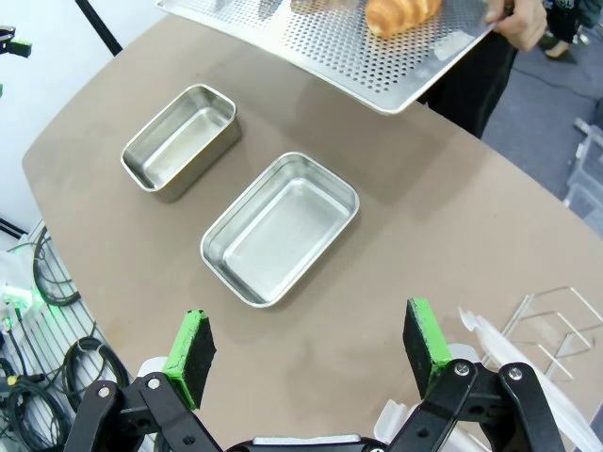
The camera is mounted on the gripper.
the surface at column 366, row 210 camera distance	45.0 cm
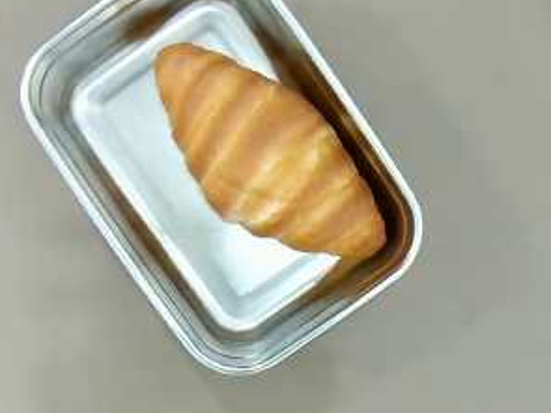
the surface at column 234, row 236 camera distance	36.0 cm
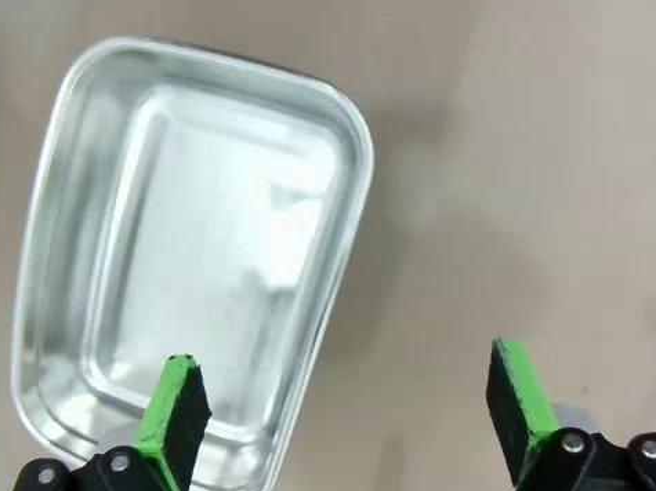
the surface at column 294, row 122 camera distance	22.3 cm
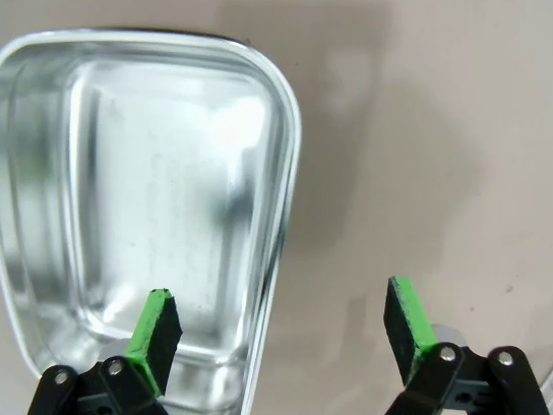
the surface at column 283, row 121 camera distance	15.6 cm
